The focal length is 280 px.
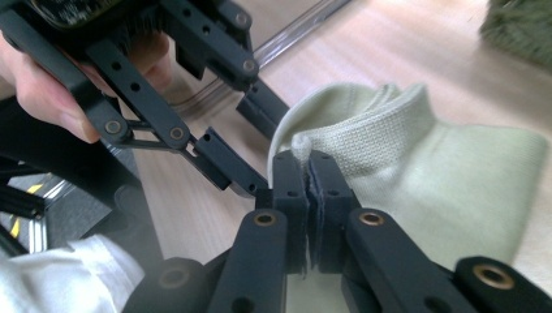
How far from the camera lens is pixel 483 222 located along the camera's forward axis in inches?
3.51

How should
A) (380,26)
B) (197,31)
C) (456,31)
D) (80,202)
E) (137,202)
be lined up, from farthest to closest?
(80,202)
(137,202)
(380,26)
(456,31)
(197,31)

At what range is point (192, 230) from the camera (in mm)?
153

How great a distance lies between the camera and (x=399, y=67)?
6.13 inches

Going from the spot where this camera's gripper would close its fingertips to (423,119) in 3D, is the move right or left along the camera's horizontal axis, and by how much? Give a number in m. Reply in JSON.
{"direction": "right", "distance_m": 0.043}

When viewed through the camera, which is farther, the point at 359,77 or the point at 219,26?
the point at 359,77

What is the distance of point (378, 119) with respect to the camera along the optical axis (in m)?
0.091

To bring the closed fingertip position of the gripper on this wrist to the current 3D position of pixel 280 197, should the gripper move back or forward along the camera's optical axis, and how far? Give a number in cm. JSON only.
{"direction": "back", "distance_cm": 3.8}

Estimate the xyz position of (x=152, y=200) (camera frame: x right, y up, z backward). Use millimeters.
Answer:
(-75, -28, -173)

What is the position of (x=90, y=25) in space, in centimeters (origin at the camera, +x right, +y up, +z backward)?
(-6.7, 4.7, -10.2)

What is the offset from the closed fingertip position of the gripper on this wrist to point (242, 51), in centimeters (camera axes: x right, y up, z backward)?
(-2.3, 5.3, -1.4)

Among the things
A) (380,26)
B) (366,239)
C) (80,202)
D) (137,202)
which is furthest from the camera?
(80,202)

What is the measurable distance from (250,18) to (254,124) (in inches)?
1.92

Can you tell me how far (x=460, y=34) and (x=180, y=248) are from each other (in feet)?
0.621

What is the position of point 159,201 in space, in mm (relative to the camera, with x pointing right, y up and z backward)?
(-70, -28, -171)

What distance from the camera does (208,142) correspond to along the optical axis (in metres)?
0.113

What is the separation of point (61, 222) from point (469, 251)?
148.2cm

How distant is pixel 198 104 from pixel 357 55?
10.8cm

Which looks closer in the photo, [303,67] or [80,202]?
[303,67]

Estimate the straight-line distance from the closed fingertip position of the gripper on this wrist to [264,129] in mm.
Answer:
34

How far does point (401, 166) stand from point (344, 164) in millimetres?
20

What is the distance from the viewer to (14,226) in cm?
124.9

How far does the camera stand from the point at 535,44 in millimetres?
123

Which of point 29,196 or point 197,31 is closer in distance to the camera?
point 197,31

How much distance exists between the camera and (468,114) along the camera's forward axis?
129 millimetres

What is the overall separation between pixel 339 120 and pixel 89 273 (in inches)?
8.50

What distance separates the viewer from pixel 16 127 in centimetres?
28.0
